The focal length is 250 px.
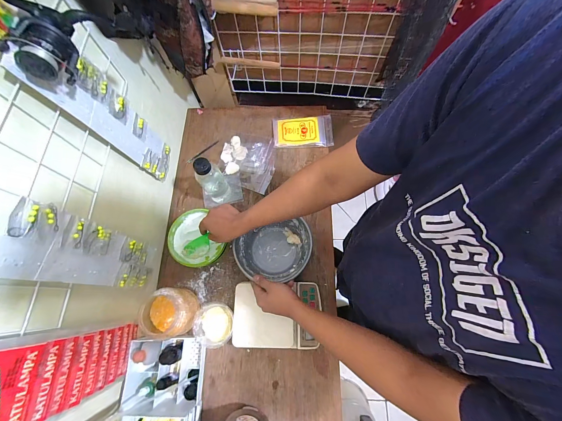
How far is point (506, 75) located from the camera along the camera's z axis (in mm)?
194

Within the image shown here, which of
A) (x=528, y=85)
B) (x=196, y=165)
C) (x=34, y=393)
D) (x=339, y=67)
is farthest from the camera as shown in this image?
(x=339, y=67)

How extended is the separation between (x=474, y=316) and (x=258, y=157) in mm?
678

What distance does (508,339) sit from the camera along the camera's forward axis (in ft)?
0.644

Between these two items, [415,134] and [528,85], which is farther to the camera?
[415,134]

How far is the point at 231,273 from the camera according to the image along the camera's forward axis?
694 mm

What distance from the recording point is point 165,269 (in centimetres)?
68.6

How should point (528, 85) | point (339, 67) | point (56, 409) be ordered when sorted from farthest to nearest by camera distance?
point (339, 67)
point (56, 409)
point (528, 85)

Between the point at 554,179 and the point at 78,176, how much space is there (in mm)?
608

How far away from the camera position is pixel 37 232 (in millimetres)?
330

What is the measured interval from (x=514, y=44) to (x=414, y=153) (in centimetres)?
12.1

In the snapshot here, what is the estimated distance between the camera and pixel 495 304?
0.698ft

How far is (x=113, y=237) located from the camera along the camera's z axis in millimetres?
467

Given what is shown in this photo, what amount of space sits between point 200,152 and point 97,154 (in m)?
0.358

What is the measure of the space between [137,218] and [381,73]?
31.88 inches

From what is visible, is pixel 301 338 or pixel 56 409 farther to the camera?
pixel 301 338

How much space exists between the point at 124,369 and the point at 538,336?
0.669 m

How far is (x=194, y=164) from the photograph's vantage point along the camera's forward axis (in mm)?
598

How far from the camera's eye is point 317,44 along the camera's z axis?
71.0cm

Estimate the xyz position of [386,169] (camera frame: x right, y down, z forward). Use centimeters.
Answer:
(14.5, -5.6, 33.9)

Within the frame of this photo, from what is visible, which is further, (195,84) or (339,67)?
(195,84)

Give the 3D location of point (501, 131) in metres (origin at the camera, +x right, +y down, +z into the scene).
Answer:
(0.178, -0.064, 0.200)

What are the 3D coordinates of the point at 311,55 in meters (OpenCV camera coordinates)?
(0.092, -0.468, 0.743)
